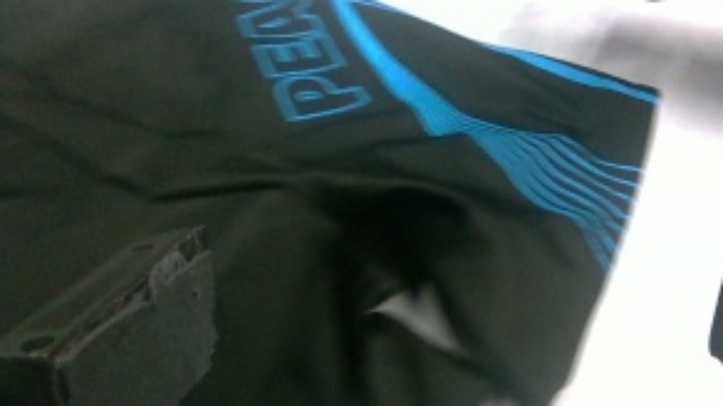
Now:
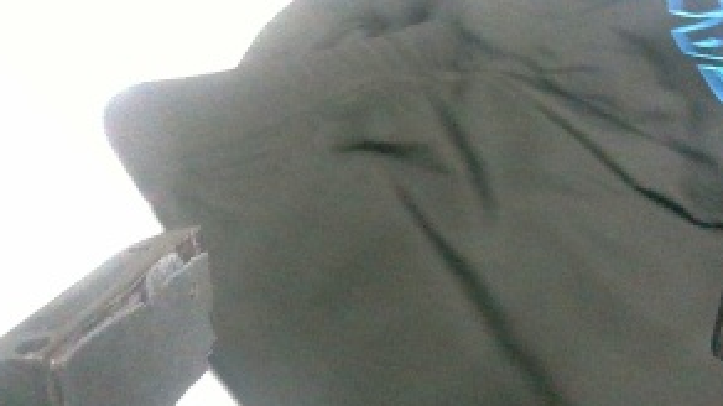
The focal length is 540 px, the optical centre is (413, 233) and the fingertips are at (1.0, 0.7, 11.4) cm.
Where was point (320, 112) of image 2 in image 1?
out of view
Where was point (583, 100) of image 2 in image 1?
[92, 103]
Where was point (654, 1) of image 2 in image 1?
out of view
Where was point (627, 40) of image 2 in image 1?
[175, 34]
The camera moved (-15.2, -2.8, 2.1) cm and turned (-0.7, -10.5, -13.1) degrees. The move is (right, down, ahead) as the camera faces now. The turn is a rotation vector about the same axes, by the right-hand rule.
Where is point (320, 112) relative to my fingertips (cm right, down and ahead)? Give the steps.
In image 1: out of view, so can't triangulate
Depth by eye ≈ 20.8 cm
Right of the camera = (x - centre x) · depth / focal length = (320 - 413) · 20.8 / 540 = -3.6 cm
Down from the camera = (y - centre y) · depth / focal length = (112 - 233) · 20.8 / 540 = -4.7 cm
From the fingertips = (right, down, depth) - fingertips = (-3.6, -4.7, 20.8) - (1.0, 0.7, 11.4) = (-4.6, -5.4, 9.4) cm
Between the fingers? no
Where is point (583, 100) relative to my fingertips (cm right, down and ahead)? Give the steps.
In image 1: (92, 103)
Lens distortion: small
With the camera's turn undone = (92, 103) rotated by (0.7, 10.5, 13.1) degrees = (247, 53)
Parallax in x = 247 - 583 = -336 px
Pixels from centre = 247 - 413 = -166 px
Depth = (focal length · move right - pixels from centre · move ahead) / parallax = (540 · (-15.2) - (-166) · 2.1) / (-336) = (-8208 - (-348.6)) / (-336) = -7859.4 / (-336) = 23.4 cm
Right of the camera = (x - centre x) · depth / focal length = (583 - 413) · 23.4 / 540 = 7.4 cm
Down from the camera = (y - centre y) · depth / focal length = (100 - 233) · 23.4 / 540 = -5.8 cm
From the fingertips = (right, down, depth) - fingertips = (7.4, -5.8, 23.4) - (1.0, 0.7, 11.4) = (6.4, -6.5, 12.0) cm
Between the fingers? no
